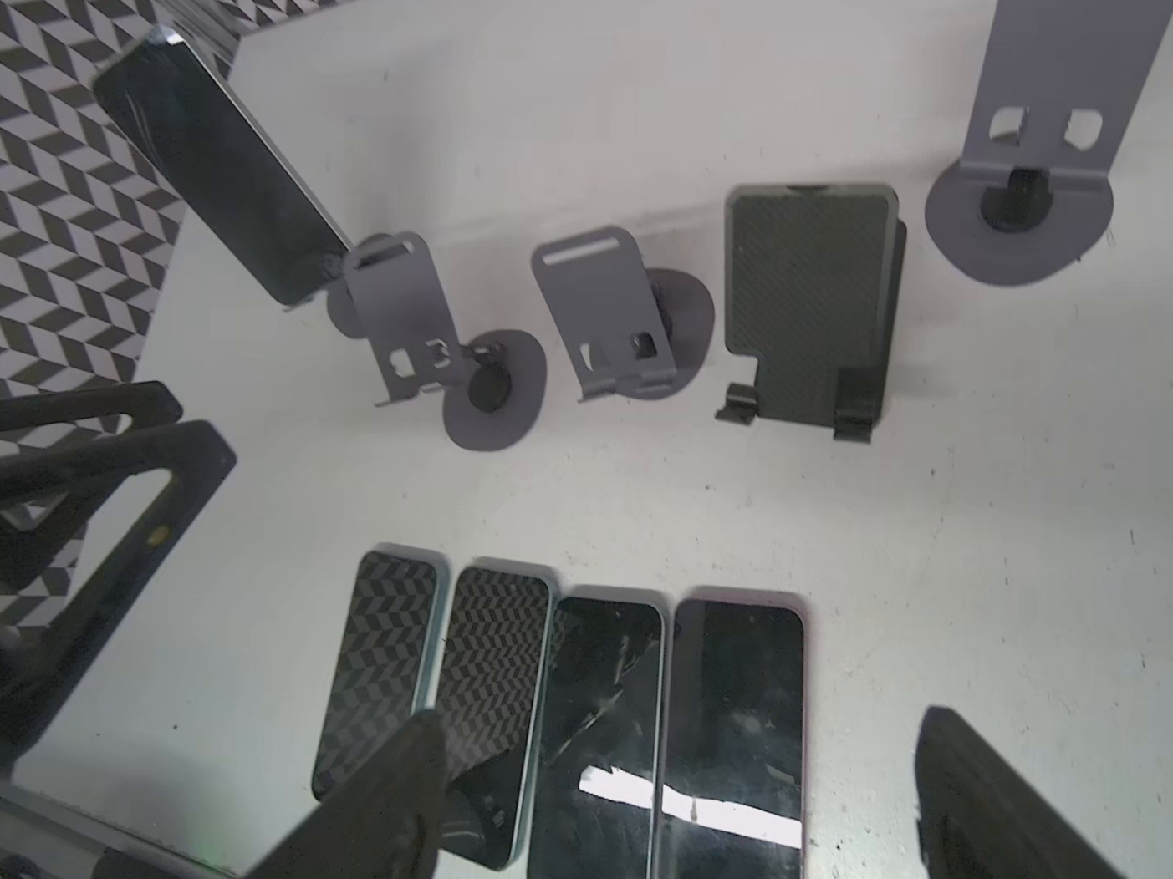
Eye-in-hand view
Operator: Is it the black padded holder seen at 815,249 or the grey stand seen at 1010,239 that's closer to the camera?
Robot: The black padded holder.
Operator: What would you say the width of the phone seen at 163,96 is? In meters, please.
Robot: 0.066 m.
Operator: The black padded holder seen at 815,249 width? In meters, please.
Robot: 0.069 m.
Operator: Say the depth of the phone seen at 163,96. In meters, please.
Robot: 0.321 m.
